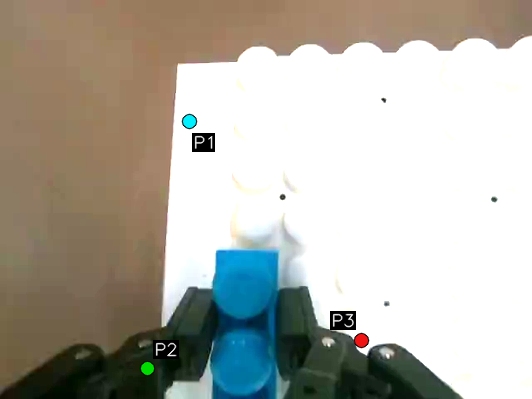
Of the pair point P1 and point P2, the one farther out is point P1.
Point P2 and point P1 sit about 6.6 in from each other.
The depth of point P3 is 6.8 in.
